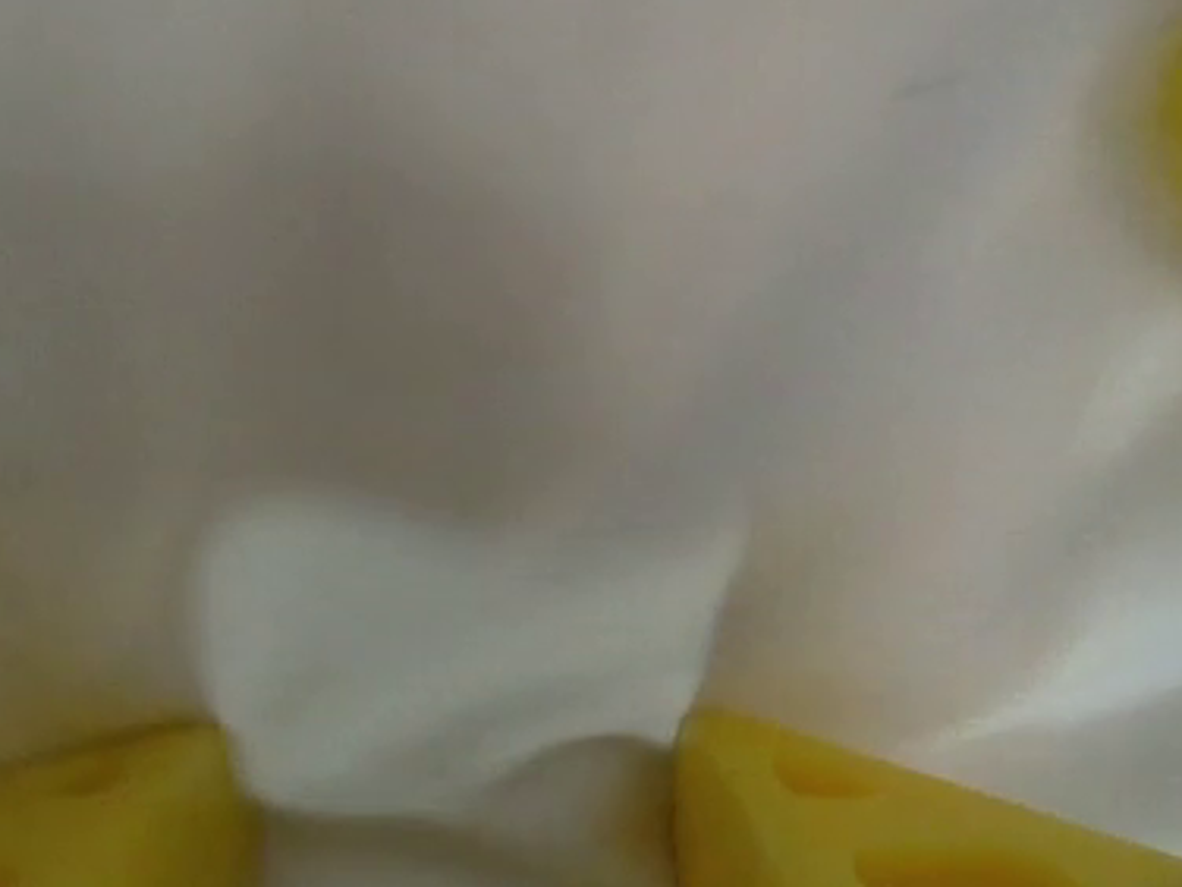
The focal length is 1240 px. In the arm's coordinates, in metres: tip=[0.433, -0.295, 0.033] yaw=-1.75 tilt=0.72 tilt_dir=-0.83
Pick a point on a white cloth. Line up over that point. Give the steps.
White cloth: pixel (271, 133)
Where the gripper would land: (435, 787)
Gap right in the image: about -0.016 m
Gap up in the image: about 0.047 m
Image right, in the arm's axes = (cos(yaw), sin(yaw)) = (cos(-1.75), sin(-1.75)) = (-0.178, -0.984)
Image up, in the arm's axes = (-sin(yaw), cos(yaw)) = (0.984, -0.178)
Move = gap right * image right + gap up * image up = -0.016 * (-0.178, -0.984) + 0.047 * (0.984, -0.178) = (0.049, 0.007) m
Target = tip + move = (0.433, -0.295) + (0.049, 0.007) = (0.482, -0.288) m
Distance to move = sqrt(0.049^2 + 0.007^2) = 0.049 m
Lined up before moving (within 0.02 m)? 0.049 >= 0.02, so no
